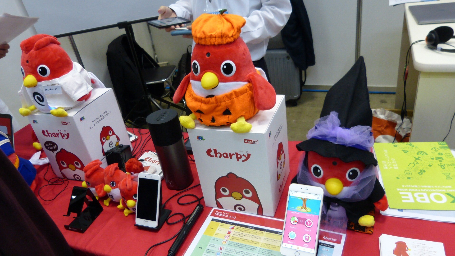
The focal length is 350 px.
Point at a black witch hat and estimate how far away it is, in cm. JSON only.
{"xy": [347, 122], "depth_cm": 81.1}
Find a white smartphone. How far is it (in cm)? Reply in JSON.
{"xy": [148, 199], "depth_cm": 90.6}
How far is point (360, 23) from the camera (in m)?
2.140
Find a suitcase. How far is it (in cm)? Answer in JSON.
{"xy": [284, 75], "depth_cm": 236.5}
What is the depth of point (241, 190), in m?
0.899
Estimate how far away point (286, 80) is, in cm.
238.1
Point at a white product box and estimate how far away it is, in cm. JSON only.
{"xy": [244, 162], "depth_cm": 84.3}
